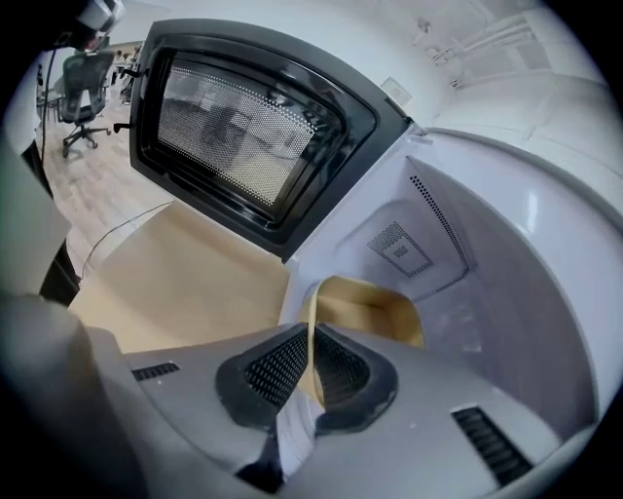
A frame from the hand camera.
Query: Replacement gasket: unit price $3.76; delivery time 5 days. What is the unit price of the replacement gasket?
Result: $3.76
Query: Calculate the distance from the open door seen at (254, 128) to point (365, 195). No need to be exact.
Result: 0.14 m
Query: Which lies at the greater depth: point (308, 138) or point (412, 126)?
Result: point (308, 138)
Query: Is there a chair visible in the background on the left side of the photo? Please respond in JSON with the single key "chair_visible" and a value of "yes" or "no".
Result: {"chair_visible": "yes"}
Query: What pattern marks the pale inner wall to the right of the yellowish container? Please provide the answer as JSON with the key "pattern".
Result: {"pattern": "small dark perforations"}
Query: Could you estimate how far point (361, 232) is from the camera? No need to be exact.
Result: 0.19 m
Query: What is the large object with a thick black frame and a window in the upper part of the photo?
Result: An open microwave door
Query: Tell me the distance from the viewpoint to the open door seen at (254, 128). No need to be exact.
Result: 0.12 m
